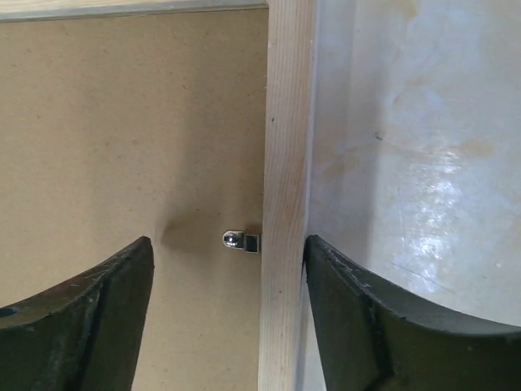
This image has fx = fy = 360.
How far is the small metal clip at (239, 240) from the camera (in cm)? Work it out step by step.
True size ≈ 1.6 cm
Endpoints: (223, 237), (261, 245)
Apparent size = √((261 − 223)² + (245 − 237)²) = 39 px
Distance = focal length × true size / apparent size = 360 × 1.6 / 39 = 14.8 cm
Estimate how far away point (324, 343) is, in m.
0.117
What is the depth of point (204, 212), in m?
0.156
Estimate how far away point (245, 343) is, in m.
0.165
